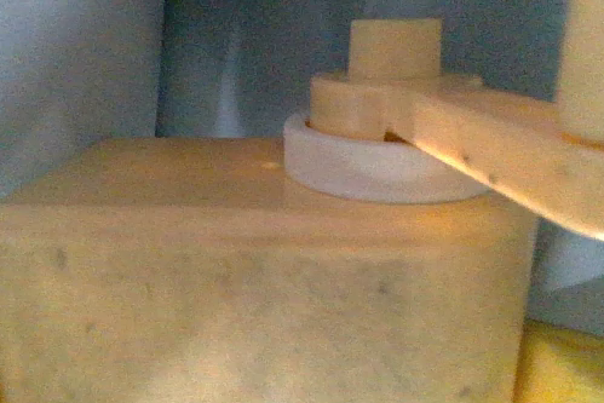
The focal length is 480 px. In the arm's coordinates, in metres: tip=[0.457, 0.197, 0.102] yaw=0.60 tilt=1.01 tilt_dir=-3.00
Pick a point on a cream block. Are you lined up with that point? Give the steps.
Cream block: at (248, 270)
Where the gripper would land if lowered straight down: (274, 344)
Gap right in the picture ≈ 0.020 m (measured parallel to the ground, though from here the point appears left of the landing spot)
Gap up in the picture ≈ 0.023 m
Picture right, in the arm's axes = (cos(yaw), sin(yaw)) = (cos(0.60), sin(0.60)) = (0.825, 0.565)
Picture up, in the arm's axes = (-sin(yaw), cos(yaw)) = (-0.565, 0.825)
Move = gap right × picture right + gap up × picture up = 0.020 × (0.825, 0.565) + 0.023 × (-0.565, 0.825) = (0.004, 0.030) m
Target = tip + move = (0.457, 0.197) + (0.004, 0.030) = (0.461, 0.227) m
Distance to move = √(0.004² + 0.030²) = 0.030 m
Lined up (within 0.02 m)? 0.030 ≥ 0.02, so no
